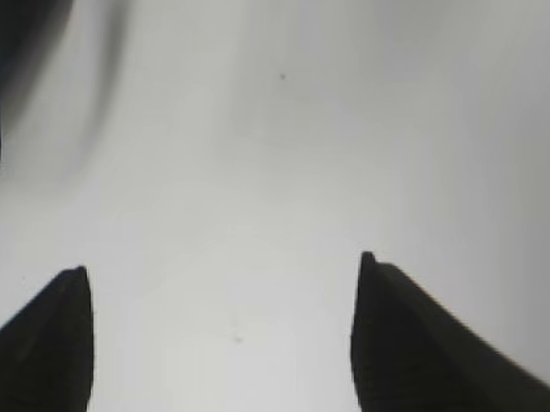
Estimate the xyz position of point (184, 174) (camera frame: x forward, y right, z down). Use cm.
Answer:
(32.2, -4.5, -1.6)

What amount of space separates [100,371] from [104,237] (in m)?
0.069

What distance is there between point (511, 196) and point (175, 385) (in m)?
0.186

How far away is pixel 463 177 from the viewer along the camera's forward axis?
1.015 feet

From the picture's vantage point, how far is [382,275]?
4.48 inches

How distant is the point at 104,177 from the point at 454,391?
270mm

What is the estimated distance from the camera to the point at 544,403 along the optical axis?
0.079 meters

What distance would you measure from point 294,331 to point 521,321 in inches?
4.11

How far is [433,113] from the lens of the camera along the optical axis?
0.309 metres

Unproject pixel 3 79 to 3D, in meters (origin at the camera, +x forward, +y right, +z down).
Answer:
(0.310, -0.134, -0.062)

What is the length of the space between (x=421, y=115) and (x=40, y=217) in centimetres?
19.9

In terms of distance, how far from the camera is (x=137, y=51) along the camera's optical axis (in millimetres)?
320

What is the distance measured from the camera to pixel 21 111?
32.7cm

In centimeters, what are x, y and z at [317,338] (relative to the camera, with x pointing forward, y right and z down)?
(32.0, 2.1, 6.5)

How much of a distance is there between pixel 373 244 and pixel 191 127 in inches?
4.17

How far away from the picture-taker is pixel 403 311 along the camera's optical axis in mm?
101

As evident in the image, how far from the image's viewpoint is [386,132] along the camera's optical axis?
0.311 metres

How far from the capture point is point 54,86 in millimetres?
325
